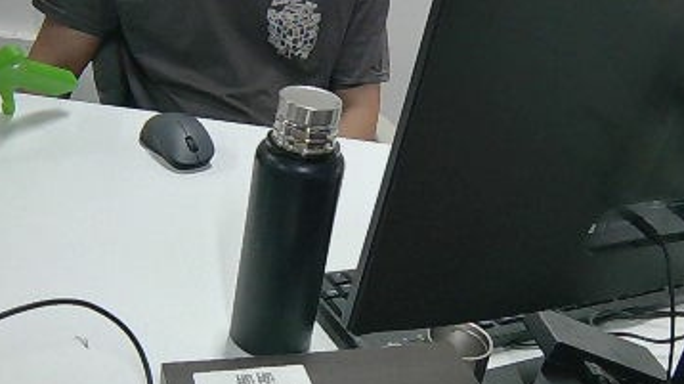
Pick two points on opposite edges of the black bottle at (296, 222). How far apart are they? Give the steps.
Actual size ≈ 6.7 cm
Edges: (247, 214), (331, 229)
Apparent size = √((331 − 247)² + (229 − 214)²) = 85 px
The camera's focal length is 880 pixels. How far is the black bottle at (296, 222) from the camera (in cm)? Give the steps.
Distance = focal length × actual size / apparent size = 880 × 6.7 / 85 = 69.4 cm
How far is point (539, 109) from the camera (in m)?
0.532
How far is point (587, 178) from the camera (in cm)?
59.3
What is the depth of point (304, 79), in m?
1.402
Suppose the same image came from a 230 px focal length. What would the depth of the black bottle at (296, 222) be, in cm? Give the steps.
Distance = focal length × actual size / apparent size = 230 × 6.7 / 85 = 18.1 cm
